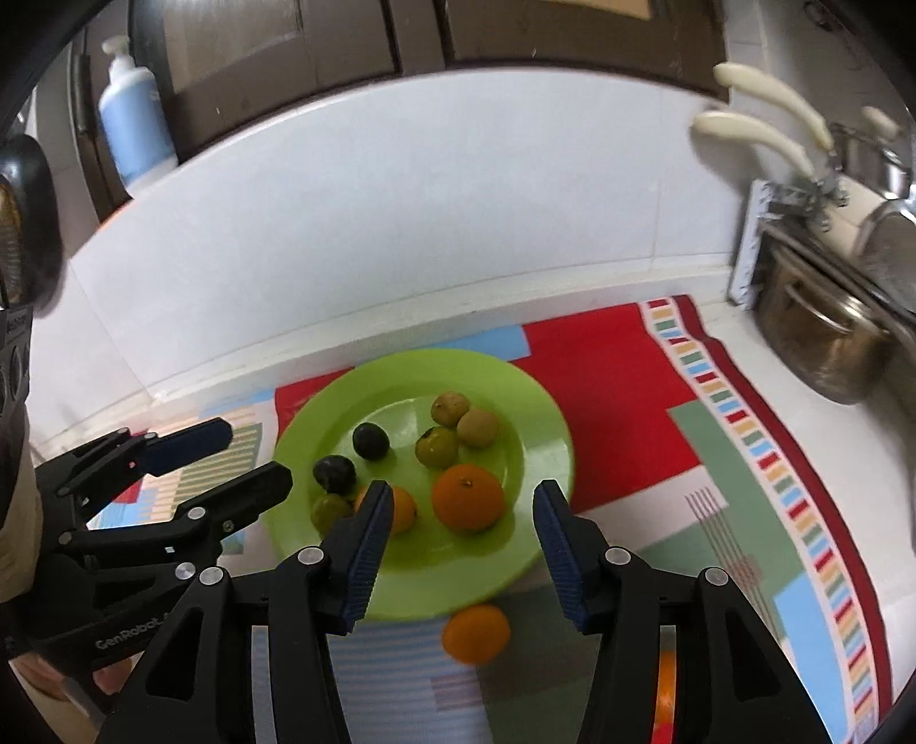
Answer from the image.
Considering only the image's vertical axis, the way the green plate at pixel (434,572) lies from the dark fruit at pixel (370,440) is down.
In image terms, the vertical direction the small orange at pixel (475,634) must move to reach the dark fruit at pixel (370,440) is up.
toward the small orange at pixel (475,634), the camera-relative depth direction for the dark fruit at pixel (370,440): closer
